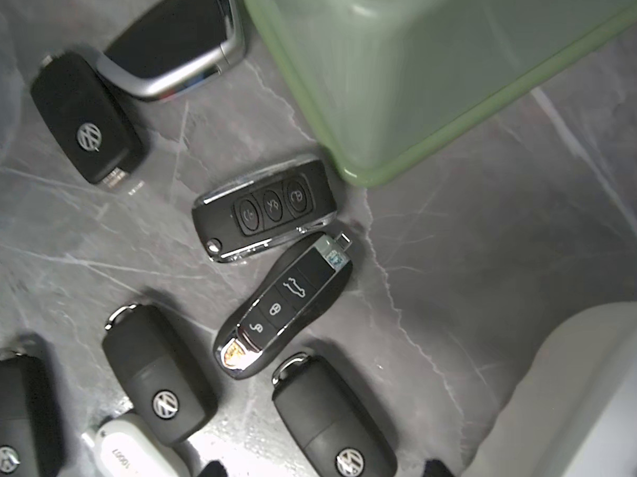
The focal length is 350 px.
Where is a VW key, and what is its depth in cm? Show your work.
Position in the image: (334, 436)
Edge pixels: (299, 448), (362, 405)
Span in pixels = √((362 - 299)² + (448 - 405)²) = 76 px
Physical span ≈ 3.5 cm
Depth = focal length · physical span / span in pixels = 350 · 3.5 / 76 = 16.1 cm
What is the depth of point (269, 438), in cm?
18.2
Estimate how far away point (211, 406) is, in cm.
17.5
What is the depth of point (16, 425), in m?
0.18
